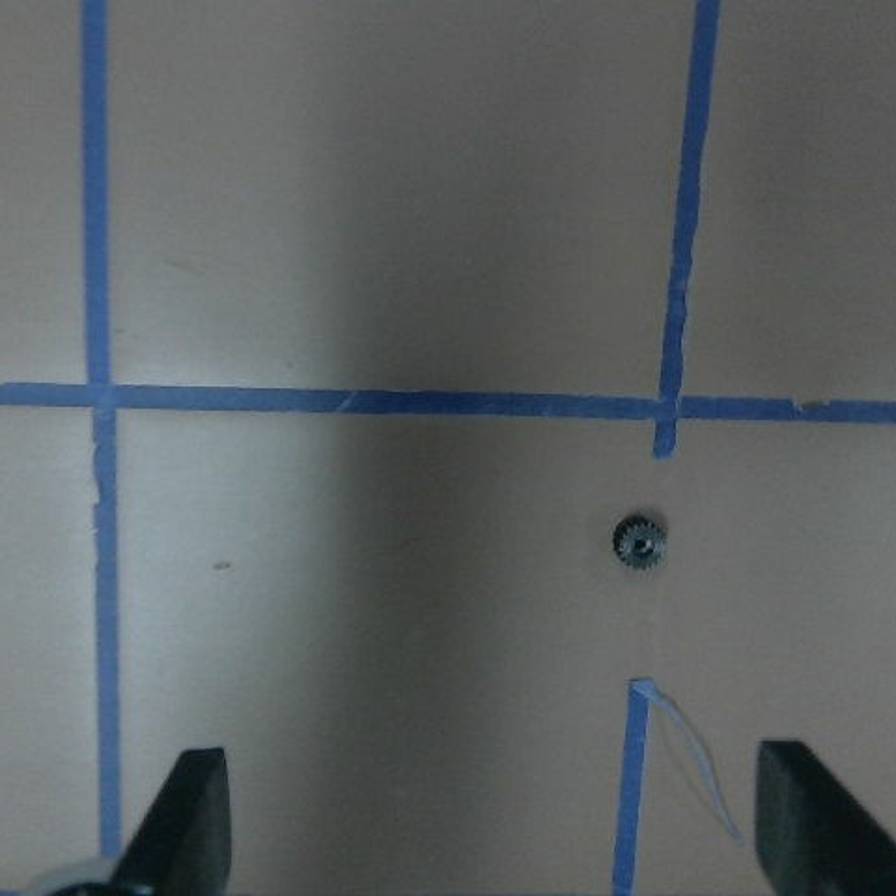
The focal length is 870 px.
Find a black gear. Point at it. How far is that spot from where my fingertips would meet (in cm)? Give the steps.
Where the fingertips would meet: at (486, 762), depth ≈ 16.0 cm
Black gear: at (641, 542), depth ≈ 38.5 cm
Forward = object depth - fingertip depth = 38.5 - 16.0 = 22.5 cm
Right of the fingertips ≈ 8.6 cm
Down from the fingertips ≈ -1.7 cm
Total distance = √(forward² + right² + down²) = √(22.5² + 8.6² + (-1.7)²) = 24.1 cm
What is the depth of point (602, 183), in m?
0.360
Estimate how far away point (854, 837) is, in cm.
11.4
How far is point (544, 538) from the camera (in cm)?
38.6
